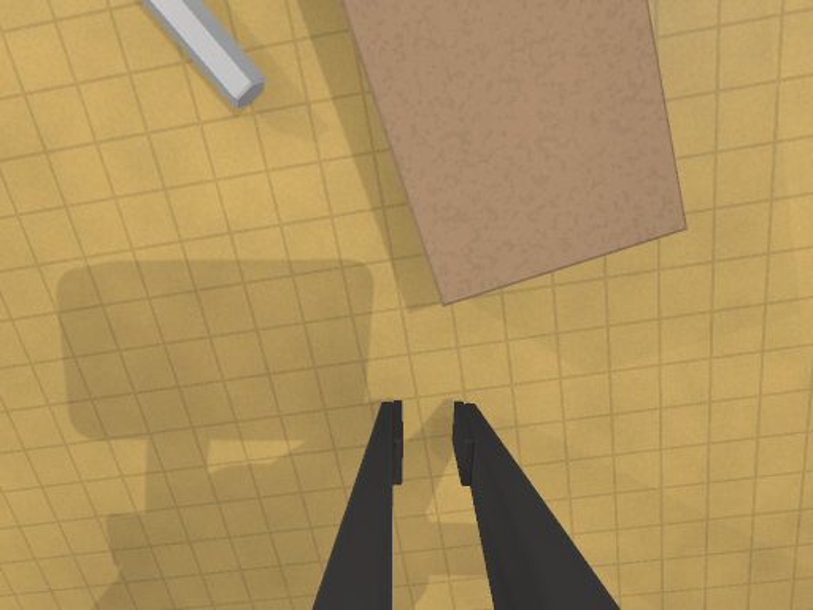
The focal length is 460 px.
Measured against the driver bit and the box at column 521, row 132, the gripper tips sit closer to the box.
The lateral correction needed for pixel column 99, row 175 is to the left.
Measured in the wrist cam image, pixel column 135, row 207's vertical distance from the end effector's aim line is six centimetres up.
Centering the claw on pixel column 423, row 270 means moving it zero centimetres left and four centimetres up.
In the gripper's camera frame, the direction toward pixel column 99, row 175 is up.
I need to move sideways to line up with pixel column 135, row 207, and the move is seven centimetres left.
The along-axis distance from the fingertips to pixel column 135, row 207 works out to one centimetre.
